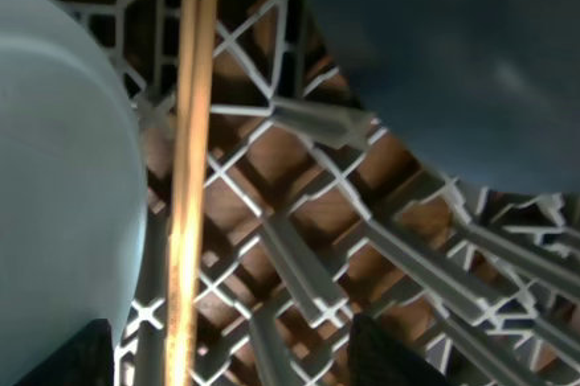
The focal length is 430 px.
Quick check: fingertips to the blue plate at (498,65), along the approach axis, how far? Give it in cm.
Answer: 3.6cm
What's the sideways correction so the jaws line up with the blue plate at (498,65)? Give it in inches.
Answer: 2.6in to the right
